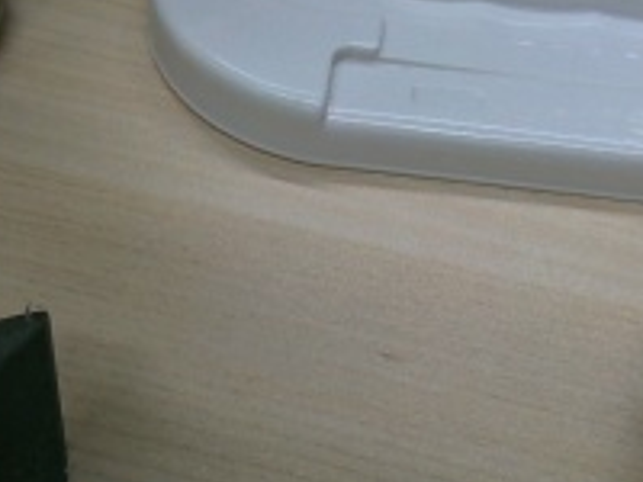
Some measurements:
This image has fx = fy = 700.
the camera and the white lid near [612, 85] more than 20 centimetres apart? no
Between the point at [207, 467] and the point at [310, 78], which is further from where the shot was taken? the point at [310, 78]
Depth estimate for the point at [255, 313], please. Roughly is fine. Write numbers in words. eleven centimetres
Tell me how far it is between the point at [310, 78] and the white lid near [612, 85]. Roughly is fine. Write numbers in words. five centimetres
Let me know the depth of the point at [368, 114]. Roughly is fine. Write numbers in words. twelve centimetres
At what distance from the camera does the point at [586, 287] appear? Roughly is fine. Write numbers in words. eleven centimetres
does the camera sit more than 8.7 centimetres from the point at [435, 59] yes
